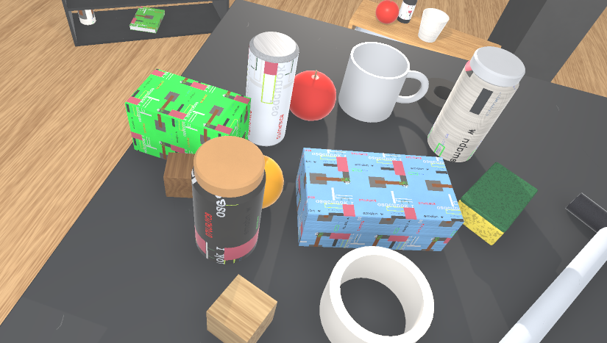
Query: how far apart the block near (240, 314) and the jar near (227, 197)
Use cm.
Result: 9.8
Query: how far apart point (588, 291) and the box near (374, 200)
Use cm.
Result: 26.7
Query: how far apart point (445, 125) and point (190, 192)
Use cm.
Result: 32.0
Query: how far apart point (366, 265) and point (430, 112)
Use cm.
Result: 30.0
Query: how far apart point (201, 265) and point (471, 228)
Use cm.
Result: 30.6
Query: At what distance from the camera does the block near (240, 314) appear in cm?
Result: 35.5
